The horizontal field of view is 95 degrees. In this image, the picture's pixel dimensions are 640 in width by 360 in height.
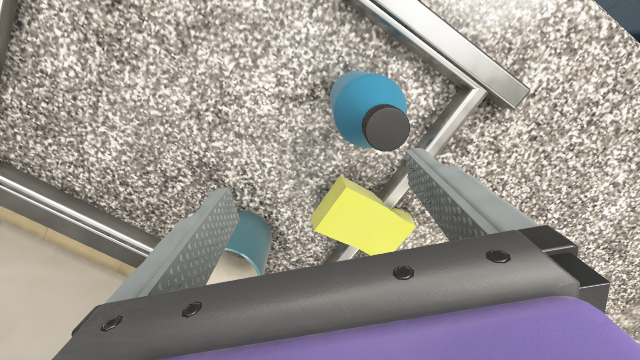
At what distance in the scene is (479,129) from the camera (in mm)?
427

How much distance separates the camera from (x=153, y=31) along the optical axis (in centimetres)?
38.2

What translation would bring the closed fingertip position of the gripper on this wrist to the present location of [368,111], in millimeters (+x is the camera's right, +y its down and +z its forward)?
(37, -55, 33)

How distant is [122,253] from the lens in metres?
0.47

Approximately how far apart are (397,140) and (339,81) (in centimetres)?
16.7

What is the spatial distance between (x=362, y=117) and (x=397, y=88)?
5.4 centimetres

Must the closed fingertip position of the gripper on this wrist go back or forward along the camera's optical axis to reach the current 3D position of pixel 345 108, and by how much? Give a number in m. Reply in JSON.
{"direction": "forward", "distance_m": 0.073}

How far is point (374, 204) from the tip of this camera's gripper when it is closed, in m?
0.24

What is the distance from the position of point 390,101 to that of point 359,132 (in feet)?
0.12

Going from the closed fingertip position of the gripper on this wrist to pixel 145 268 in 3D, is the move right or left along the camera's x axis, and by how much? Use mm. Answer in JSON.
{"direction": "left", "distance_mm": 66}

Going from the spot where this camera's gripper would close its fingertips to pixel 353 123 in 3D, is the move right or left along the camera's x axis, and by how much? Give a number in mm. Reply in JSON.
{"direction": "right", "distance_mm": 29}

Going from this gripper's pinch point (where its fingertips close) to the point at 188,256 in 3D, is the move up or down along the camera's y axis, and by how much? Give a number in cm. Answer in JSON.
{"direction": "down", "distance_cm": 2.9}

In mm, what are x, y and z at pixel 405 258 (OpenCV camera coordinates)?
(20, 19, 70)

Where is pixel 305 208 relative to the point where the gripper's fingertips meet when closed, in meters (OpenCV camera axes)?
(-0.023, 0.042, 0.289)

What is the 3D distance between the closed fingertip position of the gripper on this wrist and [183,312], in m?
0.12

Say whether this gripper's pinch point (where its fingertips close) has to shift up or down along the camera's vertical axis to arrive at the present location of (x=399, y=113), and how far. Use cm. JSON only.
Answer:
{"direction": "up", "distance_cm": 5.0}

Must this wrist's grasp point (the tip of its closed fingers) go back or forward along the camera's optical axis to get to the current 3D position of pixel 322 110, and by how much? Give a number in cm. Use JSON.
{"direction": "forward", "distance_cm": 23.2}

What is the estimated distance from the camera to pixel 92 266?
159.6cm

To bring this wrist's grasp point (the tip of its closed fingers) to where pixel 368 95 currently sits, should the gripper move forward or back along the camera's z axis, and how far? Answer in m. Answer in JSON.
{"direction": "forward", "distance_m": 0.058}

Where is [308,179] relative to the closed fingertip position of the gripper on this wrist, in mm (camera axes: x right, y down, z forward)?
(-17, -5, 271)
